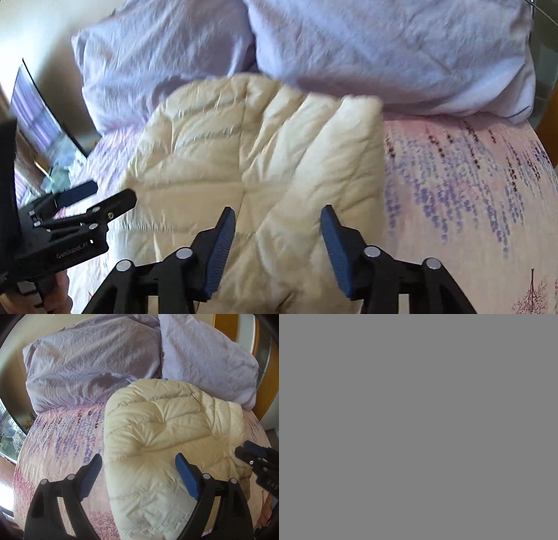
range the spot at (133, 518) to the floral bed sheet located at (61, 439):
28 cm
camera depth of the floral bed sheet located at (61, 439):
25 cm
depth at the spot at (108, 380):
30 cm
